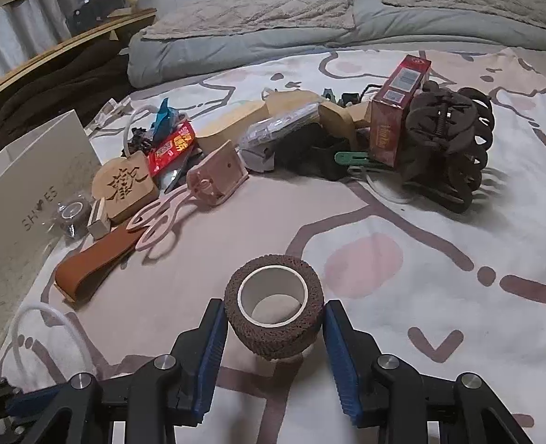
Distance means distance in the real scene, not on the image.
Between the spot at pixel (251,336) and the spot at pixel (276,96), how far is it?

Roughly 282 millimeters

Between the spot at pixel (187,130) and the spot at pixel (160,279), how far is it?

Roughly 190 millimeters

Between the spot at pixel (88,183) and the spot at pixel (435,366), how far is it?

Roughly 415 millimeters

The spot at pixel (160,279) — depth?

Roughly 195 millimeters

